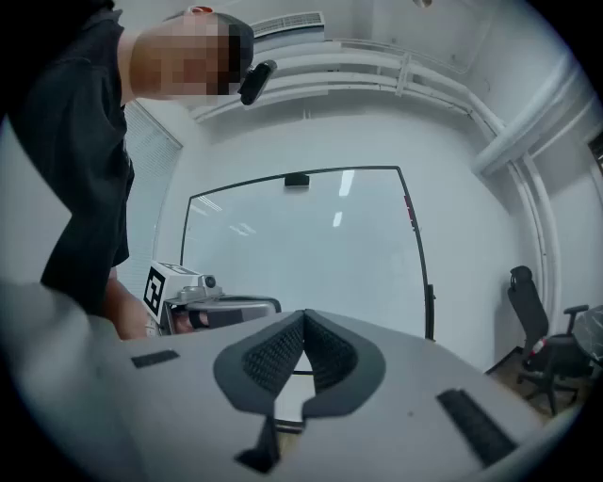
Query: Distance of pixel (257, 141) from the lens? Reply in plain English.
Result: In this image, the depth of pixel (257, 141) is roughly 1171 mm.
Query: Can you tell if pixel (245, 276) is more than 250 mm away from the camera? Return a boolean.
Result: true
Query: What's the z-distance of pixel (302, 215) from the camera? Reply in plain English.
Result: From the lens, pixel (302, 215) is about 608 mm away.
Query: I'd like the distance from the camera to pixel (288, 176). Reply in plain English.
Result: The distance between the lens and pixel (288, 176) is 614 mm.
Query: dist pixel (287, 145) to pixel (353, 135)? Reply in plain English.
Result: The estimated distance from pixel (353, 135) to pixel (287, 145) is 587 mm.
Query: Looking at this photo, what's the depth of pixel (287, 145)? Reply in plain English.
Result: Pixel (287, 145) sits 1102 mm from the camera.
